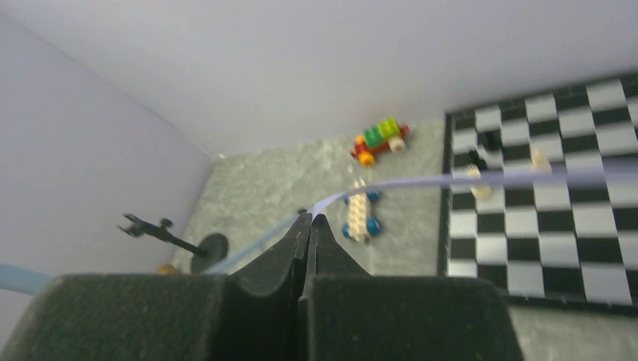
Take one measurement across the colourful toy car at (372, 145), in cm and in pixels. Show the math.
Real size ≈ 11.7 cm
Endpoints: (352, 156), (408, 127)
Size in pixels = √((408 - 352)² + (156 - 127)²) = 63 px
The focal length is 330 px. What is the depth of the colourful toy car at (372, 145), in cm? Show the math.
Depth = focal length × real size / size in pixels = 330 × 11.7 / 63 = 61.3 cm
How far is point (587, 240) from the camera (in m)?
0.364
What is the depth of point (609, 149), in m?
0.396
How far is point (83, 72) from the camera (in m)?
0.766
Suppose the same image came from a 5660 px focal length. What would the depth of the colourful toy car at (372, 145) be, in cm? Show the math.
Depth = focal length × real size / size in pixels = 5660 × 11.7 / 63 = 1051.1 cm
